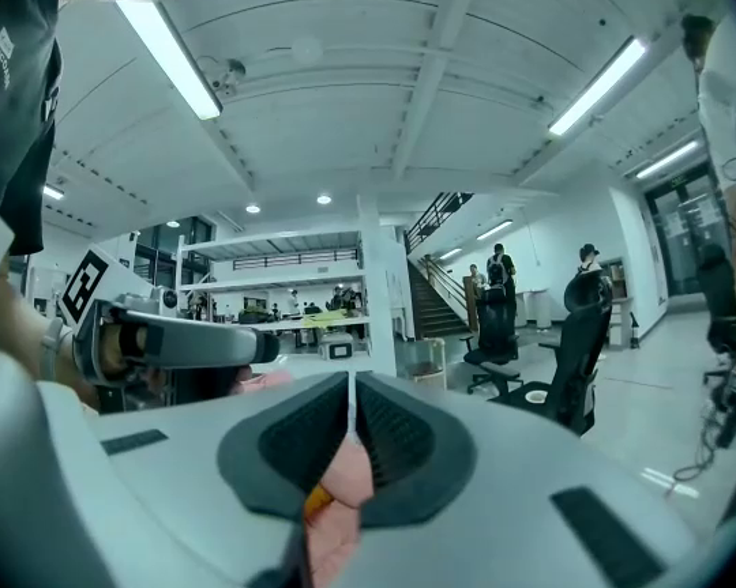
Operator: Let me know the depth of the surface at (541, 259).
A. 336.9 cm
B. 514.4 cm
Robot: A. 336.9 cm
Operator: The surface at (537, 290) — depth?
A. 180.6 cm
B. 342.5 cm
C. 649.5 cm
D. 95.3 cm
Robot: B. 342.5 cm
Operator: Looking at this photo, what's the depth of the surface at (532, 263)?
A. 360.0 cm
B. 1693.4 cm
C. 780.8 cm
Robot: A. 360.0 cm
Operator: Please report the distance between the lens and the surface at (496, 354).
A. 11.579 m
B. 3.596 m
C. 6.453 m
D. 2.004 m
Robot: D. 2.004 m
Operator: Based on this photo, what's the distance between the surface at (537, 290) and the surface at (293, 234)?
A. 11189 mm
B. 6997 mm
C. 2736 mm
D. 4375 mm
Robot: D. 4375 mm
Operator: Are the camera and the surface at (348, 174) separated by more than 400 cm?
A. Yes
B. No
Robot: B. No
